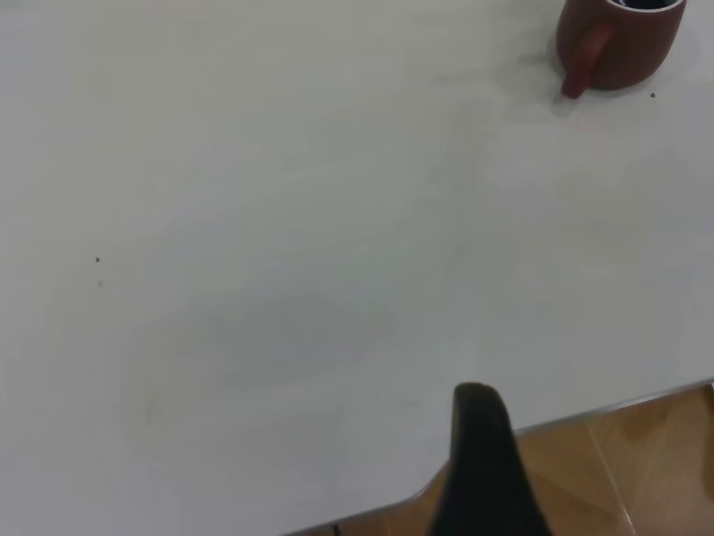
Question: depth of the cup near (619, 50)
Answer: Approximately 54.3 centimeters.

Question: What's the camera depth reading for the spot at pixel (50, 132)?
Answer: Approximately 59.3 centimeters.

Question: So is the spot at pixel (666, 499) further from the camera than 200 centimeters, would you say?
Answer: No.

Question: Is the spot at pixel (636, 44) farther from the camera than the spot at pixel (354, 511)?
Answer: Yes.

Question: Next, the distance between the cup near (619, 50) and the spot at pixel (354, 511).
Answer: Approximately 40.3 centimeters.

Question: From where this photo was taken, how far away is the spot at pixel (357, 281)?
Answer: Approximately 52.6 centimeters.

